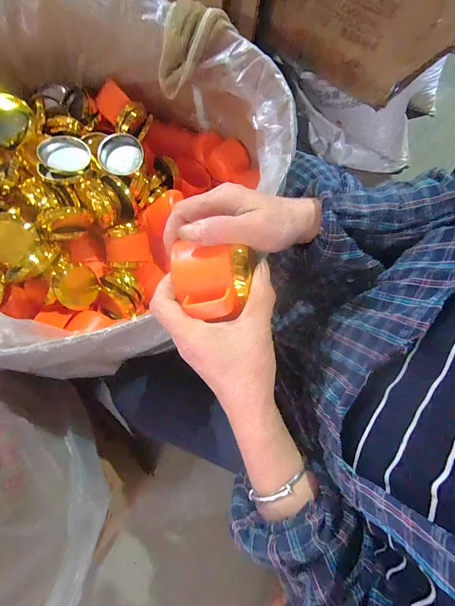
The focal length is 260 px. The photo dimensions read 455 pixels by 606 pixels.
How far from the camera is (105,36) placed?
1.626 feet

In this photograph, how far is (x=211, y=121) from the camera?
0.638 meters

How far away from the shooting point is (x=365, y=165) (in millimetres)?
958

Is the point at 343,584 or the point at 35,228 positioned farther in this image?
the point at 35,228

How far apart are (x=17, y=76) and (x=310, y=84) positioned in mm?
728

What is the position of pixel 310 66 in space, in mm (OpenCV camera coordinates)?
(220, -631, 699)

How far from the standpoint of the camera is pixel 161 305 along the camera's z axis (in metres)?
0.210

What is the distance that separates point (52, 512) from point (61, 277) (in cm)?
35.8

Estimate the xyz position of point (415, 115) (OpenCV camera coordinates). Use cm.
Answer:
(76.6, -76.4, 106.8)

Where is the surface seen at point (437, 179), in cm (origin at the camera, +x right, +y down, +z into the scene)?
(20.9, -12.4, 26.2)

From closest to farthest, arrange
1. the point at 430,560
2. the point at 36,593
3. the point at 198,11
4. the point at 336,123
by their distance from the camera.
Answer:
the point at 430,560, the point at 36,593, the point at 198,11, the point at 336,123

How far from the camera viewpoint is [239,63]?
0.407 meters

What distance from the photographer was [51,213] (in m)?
0.464

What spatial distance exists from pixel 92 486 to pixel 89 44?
804 millimetres

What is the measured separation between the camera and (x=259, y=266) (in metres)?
0.221

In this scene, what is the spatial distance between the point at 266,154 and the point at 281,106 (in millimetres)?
64

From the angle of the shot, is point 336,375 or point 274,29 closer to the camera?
point 336,375

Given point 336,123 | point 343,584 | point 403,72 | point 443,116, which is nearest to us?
point 343,584

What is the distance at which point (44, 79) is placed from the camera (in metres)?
0.541

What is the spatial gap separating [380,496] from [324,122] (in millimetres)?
1036

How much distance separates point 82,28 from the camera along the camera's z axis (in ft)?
1.581

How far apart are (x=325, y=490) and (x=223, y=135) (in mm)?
730
